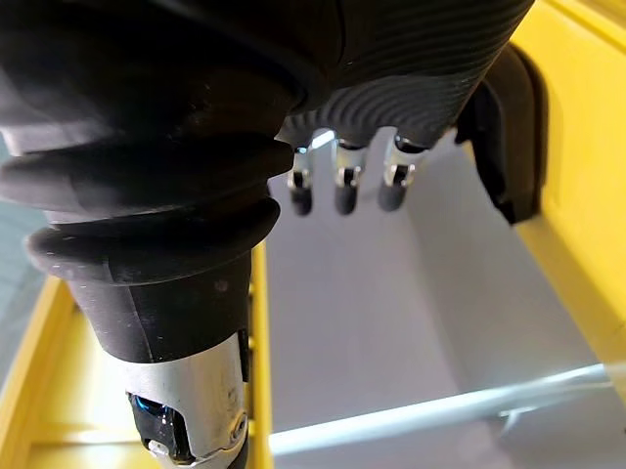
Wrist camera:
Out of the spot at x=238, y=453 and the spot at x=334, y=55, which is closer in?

The spot at x=334, y=55.

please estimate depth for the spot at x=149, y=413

0.086 m.

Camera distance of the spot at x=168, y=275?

0.060 m.

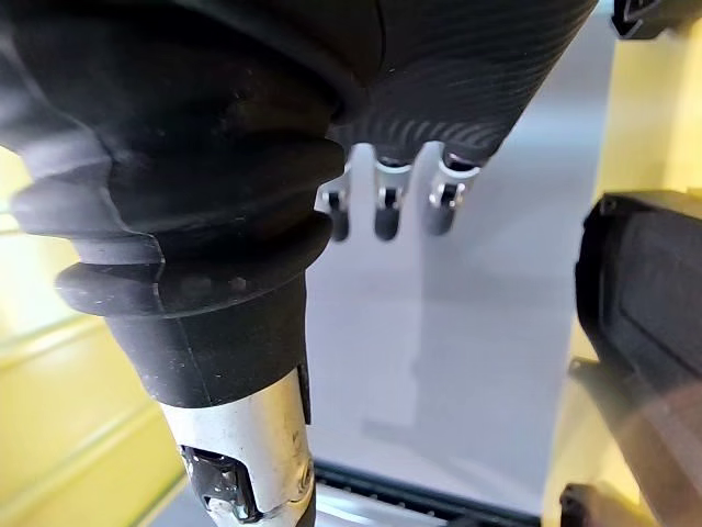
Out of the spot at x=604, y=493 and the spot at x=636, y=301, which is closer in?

The spot at x=636, y=301.

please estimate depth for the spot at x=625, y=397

0.129 m.

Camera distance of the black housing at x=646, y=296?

0.119 m.

